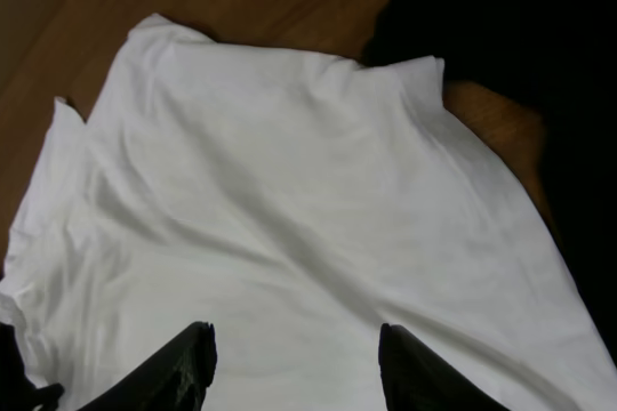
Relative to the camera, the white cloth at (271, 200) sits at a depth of 302 millimetres.
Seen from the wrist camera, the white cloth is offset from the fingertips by 22 millimetres left.
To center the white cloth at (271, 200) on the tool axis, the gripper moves 22 millimetres left and 51 millimetres down.
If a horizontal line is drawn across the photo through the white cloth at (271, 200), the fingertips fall below it.
